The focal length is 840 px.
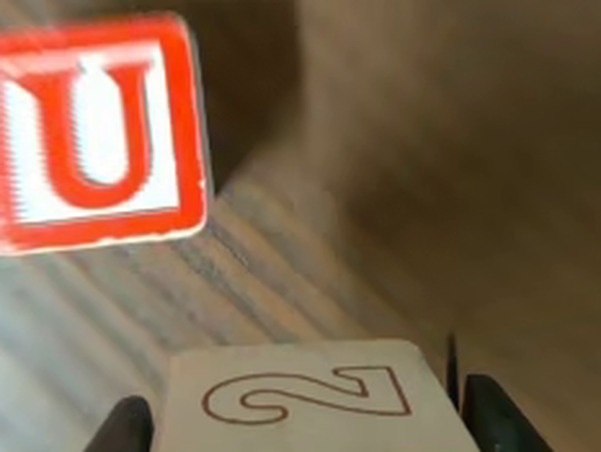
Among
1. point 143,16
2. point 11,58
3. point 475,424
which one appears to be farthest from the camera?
point 143,16

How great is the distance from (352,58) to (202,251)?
0.139 ft

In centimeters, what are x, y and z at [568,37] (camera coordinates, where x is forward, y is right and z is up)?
(14.5, 4.7, 3.3)

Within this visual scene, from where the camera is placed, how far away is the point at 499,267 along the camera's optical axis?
15.2 cm

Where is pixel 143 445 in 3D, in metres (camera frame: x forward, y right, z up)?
(0.082, -0.015, -0.021)

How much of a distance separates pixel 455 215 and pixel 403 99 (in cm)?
2.3

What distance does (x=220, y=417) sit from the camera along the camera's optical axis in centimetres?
8.4

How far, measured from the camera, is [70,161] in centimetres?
11.4

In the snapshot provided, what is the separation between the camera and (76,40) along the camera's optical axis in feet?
0.373

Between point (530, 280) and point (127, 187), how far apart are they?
77mm

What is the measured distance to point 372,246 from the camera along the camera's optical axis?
0.488ft

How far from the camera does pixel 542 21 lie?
0.144 meters

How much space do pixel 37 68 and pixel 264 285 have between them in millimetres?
56

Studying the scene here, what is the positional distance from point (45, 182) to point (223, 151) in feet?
0.123

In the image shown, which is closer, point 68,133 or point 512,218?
point 68,133

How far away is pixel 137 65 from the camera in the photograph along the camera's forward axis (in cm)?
11.4

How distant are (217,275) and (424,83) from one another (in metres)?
0.049

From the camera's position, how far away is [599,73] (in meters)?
0.147

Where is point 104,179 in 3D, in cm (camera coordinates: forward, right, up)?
(11.4, -2.7, 0.7)

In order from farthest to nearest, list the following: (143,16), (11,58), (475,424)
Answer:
(143,16) > (11,58) > (475,424)

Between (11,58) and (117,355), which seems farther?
(117,355)

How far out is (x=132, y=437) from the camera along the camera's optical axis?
0.082 m
